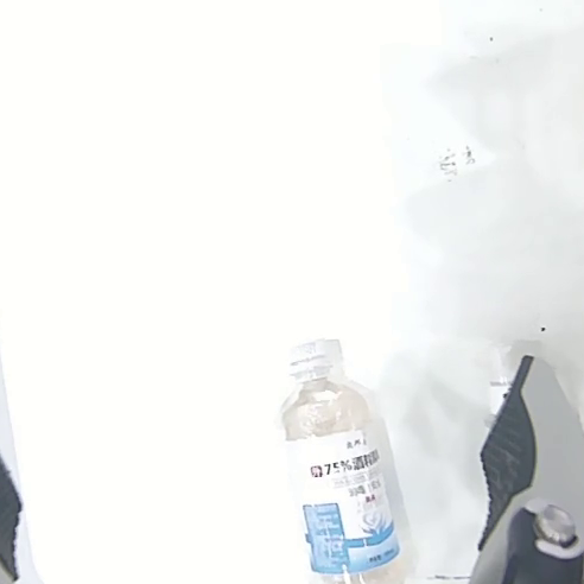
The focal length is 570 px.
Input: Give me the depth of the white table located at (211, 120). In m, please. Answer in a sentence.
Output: The depth of the white table located at (211, 120) is 0.456 metres.
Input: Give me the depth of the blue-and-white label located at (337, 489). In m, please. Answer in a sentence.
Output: The depth of the blue-and-white label located at (337, 489) is 0.369 metres.
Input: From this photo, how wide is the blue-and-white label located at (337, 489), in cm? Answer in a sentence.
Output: A gripper closing on the blue-and-white label located at (337, 489) needs an opening of about 5.7 centimetres.
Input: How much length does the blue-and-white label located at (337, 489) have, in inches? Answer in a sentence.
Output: Tip to tip, the blue-and-white label located at (337, 489) measures about 3.5 inches.
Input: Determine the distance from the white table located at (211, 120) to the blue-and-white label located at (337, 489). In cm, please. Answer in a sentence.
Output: The 3D distance between the white table located at (211, 120) and the blue-and-white label located at (337, 489) comes to 30.0 centimetres.
